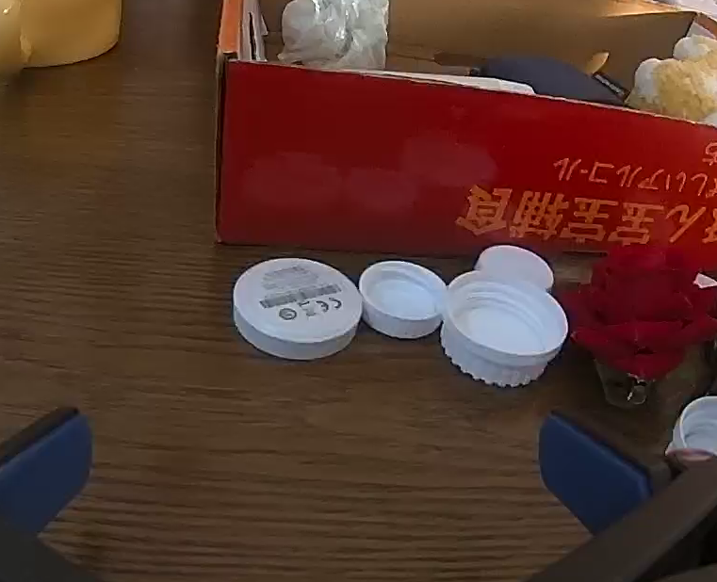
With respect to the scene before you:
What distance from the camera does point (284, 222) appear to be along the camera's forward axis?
246mm

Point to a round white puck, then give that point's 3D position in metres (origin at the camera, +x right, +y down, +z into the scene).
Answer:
[294,310], at (-0.020, 0.006, 0.216)

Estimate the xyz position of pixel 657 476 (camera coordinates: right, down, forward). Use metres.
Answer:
(0.046, 0.029, 0.100)

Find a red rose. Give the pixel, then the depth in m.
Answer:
(652,319), 0.211 m

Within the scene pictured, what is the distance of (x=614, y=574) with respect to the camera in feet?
0.23

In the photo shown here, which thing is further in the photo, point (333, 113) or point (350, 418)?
point (333, 113)

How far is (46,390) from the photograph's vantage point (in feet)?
0.61

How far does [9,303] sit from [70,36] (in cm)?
21.0

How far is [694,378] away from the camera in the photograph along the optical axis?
0.23m

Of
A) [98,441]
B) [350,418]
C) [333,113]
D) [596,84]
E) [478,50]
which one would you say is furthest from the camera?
[478,50]

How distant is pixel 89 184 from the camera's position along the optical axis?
270mm

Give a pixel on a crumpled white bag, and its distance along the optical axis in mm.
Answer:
(334, 20), 363 mm

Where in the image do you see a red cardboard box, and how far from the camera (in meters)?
(511, 169), 0.241 meters

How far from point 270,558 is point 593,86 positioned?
0.30 metres

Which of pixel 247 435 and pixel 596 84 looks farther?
pixel 596 84

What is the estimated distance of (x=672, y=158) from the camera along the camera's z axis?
9.65 inches

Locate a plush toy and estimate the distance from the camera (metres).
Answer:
[694, 76], 0.334 metres

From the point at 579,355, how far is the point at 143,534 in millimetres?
153

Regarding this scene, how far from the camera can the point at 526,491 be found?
0.19 metres

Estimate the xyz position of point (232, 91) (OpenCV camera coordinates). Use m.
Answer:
(-0.039, -0.062, 0.211)

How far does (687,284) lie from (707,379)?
0.04 meters

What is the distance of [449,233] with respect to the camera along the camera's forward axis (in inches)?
10.14
